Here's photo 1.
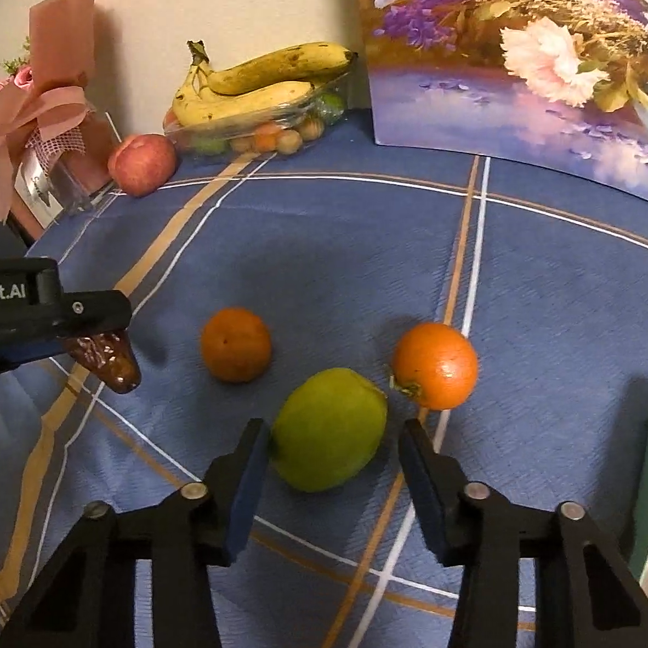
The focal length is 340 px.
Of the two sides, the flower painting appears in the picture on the right.
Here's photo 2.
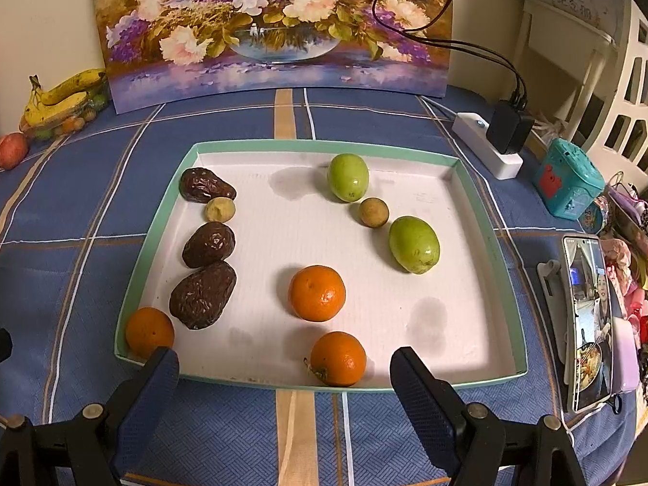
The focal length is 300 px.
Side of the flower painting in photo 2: left.
